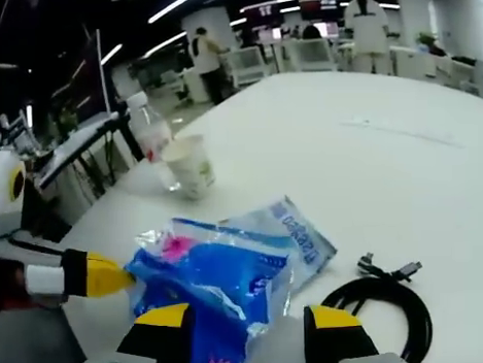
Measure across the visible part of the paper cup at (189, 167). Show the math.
True span ~ 5.4 cm
Opposite edges: (173, 173), (209, 161)
Apparent span = sqrt((209 - 173)**2 + (173 - 161)**2) = 38 px
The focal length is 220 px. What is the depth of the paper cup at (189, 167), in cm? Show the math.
Distance from the camera = focal length * true span / apparent span = 220 * 5.4 / 38 = 31.3 cm
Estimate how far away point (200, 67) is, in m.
2.714
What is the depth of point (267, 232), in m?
0.234
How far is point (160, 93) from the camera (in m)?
3.680
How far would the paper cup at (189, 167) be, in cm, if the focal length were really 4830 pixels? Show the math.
Distance from the camera = focal length * true span / apparent span = 4830 * 5.4 / 38 = 686.4 cm
